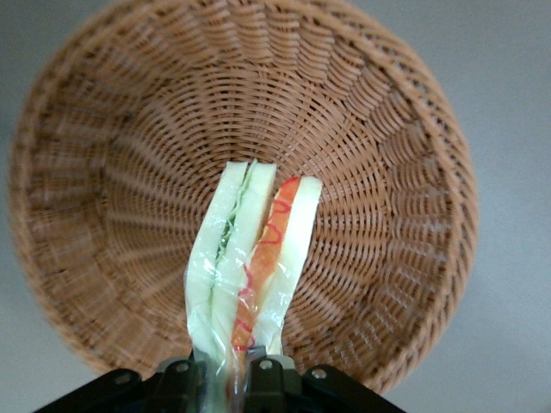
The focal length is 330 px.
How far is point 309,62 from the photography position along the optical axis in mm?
203

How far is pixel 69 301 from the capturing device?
0.239 m

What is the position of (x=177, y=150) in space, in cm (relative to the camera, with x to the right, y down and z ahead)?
(-7.1, -4.3, 23.8)

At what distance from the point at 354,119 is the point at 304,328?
162 mm

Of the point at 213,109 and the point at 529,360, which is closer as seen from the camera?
the point at 213,109

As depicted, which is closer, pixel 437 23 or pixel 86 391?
pixel 86 391

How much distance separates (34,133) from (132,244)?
0.099 m

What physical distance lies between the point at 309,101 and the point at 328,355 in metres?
0.186

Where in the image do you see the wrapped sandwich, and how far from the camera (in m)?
(253, 262), 0.136 m

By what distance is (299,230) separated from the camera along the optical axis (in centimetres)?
14.4

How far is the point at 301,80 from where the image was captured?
219 millimetres

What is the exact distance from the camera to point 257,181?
0.491 feet

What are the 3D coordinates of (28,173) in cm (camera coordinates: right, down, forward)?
(-15.8, -2.4, 21.1)

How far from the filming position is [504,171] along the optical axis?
24.0cm

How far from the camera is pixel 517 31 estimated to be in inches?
8.63

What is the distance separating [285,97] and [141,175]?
11.7 cm

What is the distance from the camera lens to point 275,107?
8.81 inches

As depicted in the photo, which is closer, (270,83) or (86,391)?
(86,391)
